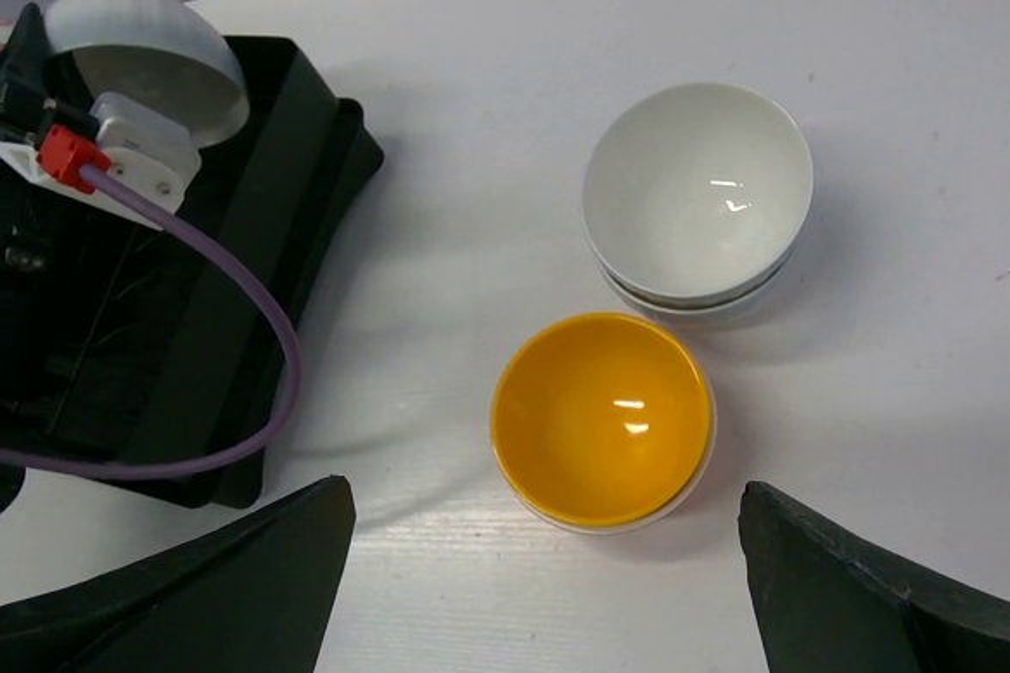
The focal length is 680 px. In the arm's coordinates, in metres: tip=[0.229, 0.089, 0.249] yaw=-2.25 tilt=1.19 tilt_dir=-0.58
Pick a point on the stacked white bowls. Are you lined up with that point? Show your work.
Stacked white bowls: pixel (699, 182)
Where the gripper would land if lowered straight down: (664, 575)
Offset right in the image ≈ 0.035 m
Offset up in the image ≈ 0.198 m
Image right, in the arm's axes = (cos(yaw), sin(yaw)) = (cos(-2.25), sin(-2.25)) = (-0.628, -0.778)
Image up, in the arm's axes = (-sin(yaw), cos(yaw)) = (0.778, -0.628)
Move = offset right · image right + offset up · image up = 0.035 · (-0.628, -0.778) + 0.198 · (0.778, -0.628) = (0.132, -0.152) m
Target = tip + move = (0.229, 0.089) + (0.132, -0.152) = (0.361, -0.063) m
Length of the move = √(0.132² + (-0.152)²) = 0.201 m
Lined up (within 0.02 m)? 0.201 ≥ 0.02, so no
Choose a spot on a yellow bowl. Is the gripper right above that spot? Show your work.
Yellow bowl: pixel (602, 417)
Where the gripper would land if lowered straight down: (664, 575)
Offset right in the image ≈ -0.027 m
Offset up in the image ≈ 0.083 m
Image right, in the arm's axes = (cos(yaw), sin(yaw)) = (cos(-2.25), sin(-2.25)) = (-0.628, -0.778)
Image up, in the arm's axes = (-sin(yaw), cos(yaw)) = (0.778, -0.628)
Move = offset right · image right + offset up · image up = -0.027 · (-0.628, -0.778) + 0.083 · (0.778, -0.628) = (0.082, -0.031) m
Target = tip + move = (0.229, 0.089) + (0.082, -0.031) = (0.311, 0.058) m
Length of the move = √(0.082² + (-0.031)²) = 0.088 m
Lined up (within 0.02 m)? 0.088 ≥ 0.02, so no
